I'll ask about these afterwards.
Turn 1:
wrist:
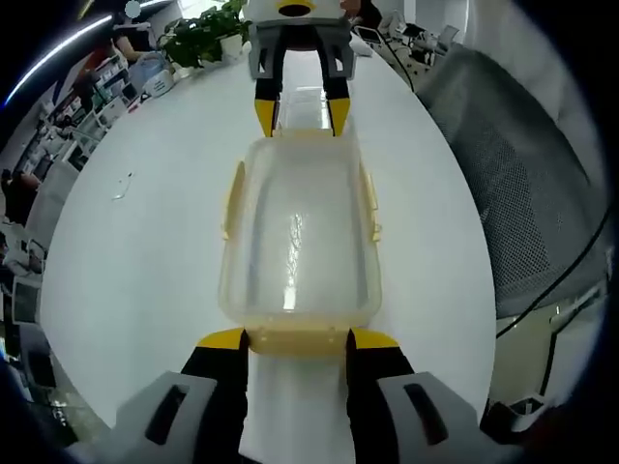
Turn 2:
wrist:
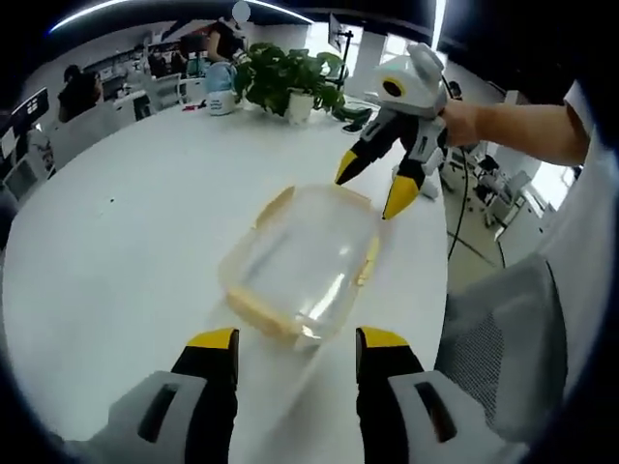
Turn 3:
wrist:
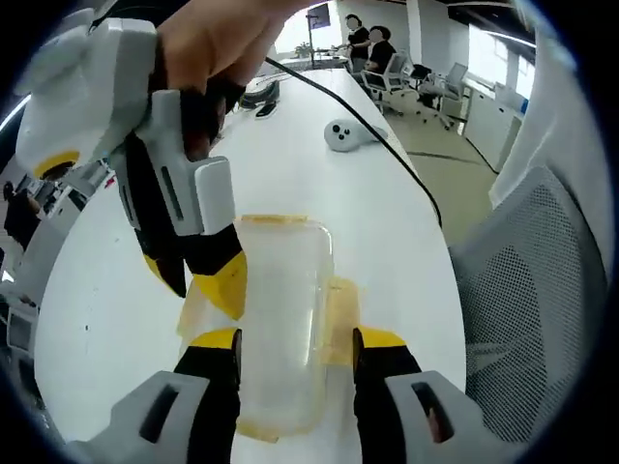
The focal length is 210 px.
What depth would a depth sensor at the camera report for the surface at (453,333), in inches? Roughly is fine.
The distance from the camera to the surface at (453,333) is 6 in.
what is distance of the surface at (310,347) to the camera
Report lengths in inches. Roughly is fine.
The camera is separated from the surface at (310,347) by 7 in.
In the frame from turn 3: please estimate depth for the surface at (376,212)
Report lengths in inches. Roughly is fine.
The surface at (376,212) appears at a camera distance of 11 in.
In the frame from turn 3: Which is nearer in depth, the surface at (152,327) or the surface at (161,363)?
When the surface at (152,327) and the surface at (161,363) are compared by distance to the camera, the closer is the surface at (161,363).
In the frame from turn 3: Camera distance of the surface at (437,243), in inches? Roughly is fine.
Looking through the camera, the surface at (437,243) is about 9 in away.
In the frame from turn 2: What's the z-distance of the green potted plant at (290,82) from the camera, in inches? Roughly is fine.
The distance from the camera to the green potted plant at (290,82) comes out to 19 in.
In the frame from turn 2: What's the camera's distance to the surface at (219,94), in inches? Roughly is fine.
The surface at (219,94) appears at a camera distance of 22 in.
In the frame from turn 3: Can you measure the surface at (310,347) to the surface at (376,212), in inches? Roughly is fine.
The surface at (310,347) and the surface at (376,212) sit about 8 in from each other.
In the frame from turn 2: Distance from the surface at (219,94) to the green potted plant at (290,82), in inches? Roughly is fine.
The green potted plant at (290,82) and the surface at (219,94) are 11 in apart.
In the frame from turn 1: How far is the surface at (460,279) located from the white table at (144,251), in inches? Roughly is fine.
Measured point to point, the surface at (460,279) and the white table at (144,251) are 15 in apart.
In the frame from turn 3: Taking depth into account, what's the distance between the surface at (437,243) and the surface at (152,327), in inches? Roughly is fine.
From the surface at (437,243) to the surface at (152,327) it is 16 in.
